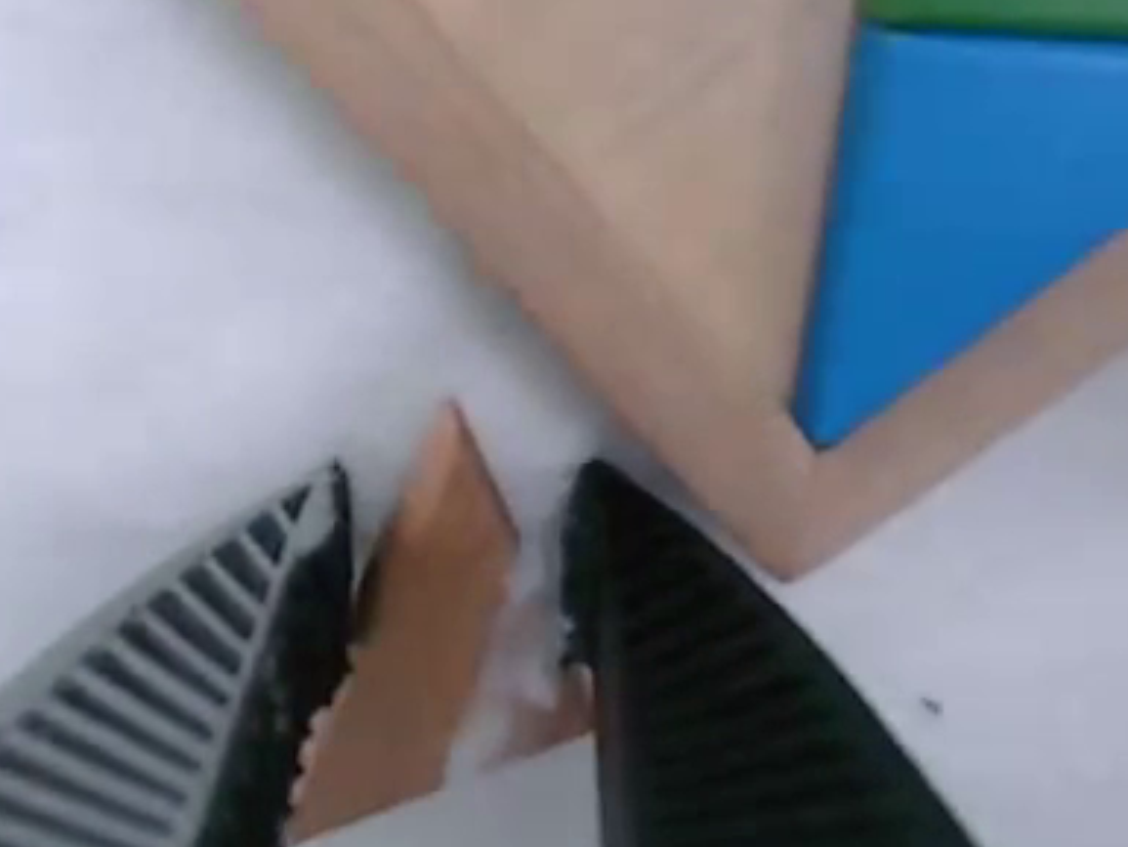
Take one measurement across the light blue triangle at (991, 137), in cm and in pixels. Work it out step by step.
True size ≈ 2.2 cm
Edges: (911, 30), (1080, 258)
Size in pixels = √((1080 − 911)² + (258 − 30)²) = 284 px
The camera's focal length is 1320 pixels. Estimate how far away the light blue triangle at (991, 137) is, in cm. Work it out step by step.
Depth = focal length × true size ÷ size in pixels = 1320 × 2.2 ÷ 284 = 10.2 cm
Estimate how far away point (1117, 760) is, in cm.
12.3
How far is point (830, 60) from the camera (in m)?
0.102
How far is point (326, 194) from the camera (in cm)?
10.6
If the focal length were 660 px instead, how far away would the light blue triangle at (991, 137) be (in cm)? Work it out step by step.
Depth = focal length × true size ÷ size in pixels = 660 × 2.2 ÷ 284 = 5.1 cm
